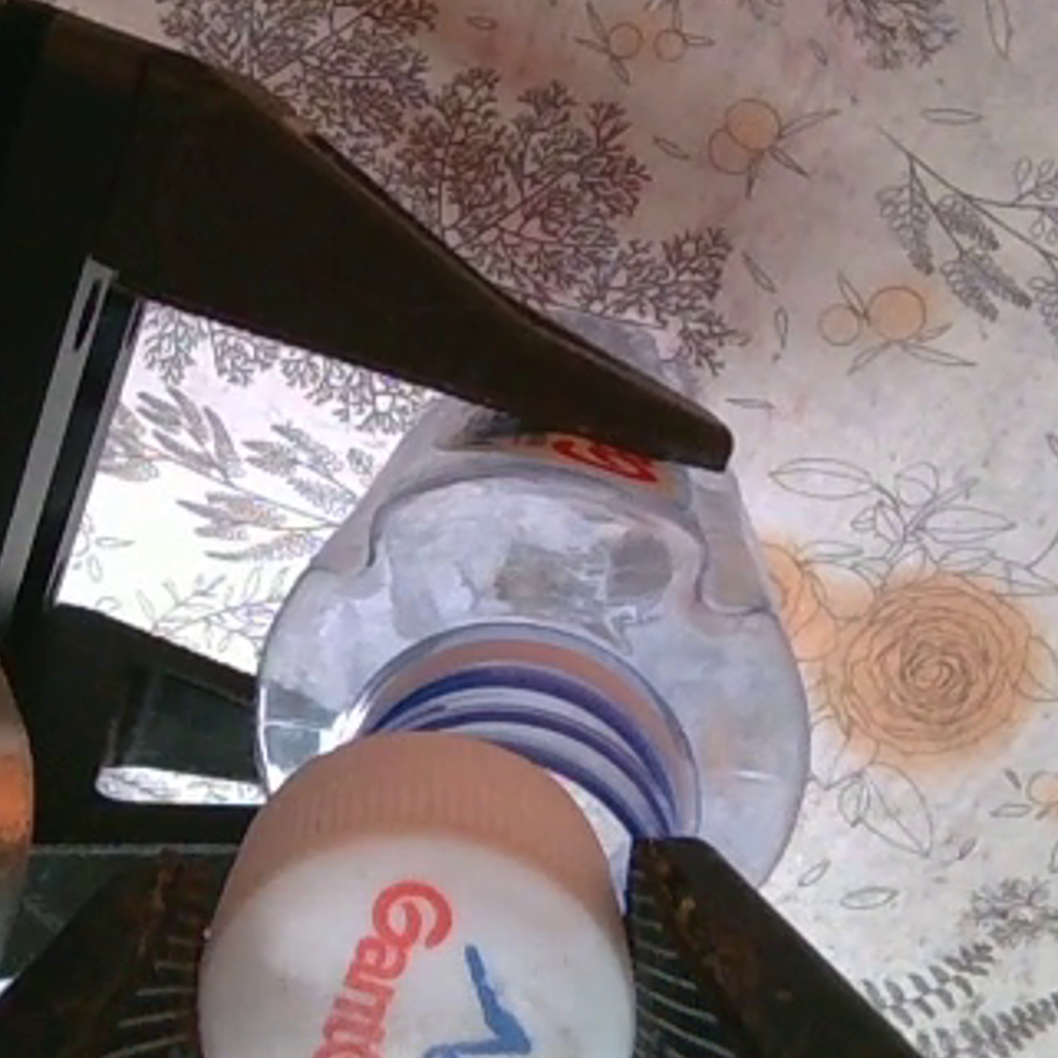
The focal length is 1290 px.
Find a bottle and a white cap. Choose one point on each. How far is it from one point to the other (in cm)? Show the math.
Bottle: at (529, 670), depth ~ 12.0 cm
White cap: at (420, 990), depth ~ 8.7 cm
Gap across the image ~ 2.0 cm
Depth gap = 12.0 - 8.7 = 3.3 cm
Total distance = sqrt(gap across the image**2 + depth gap**2) = sqrt(2.0**2 + 3.3**2) = 3.9 cm
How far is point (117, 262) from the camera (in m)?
0.132
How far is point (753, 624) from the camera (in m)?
0.125
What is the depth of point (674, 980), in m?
0.078
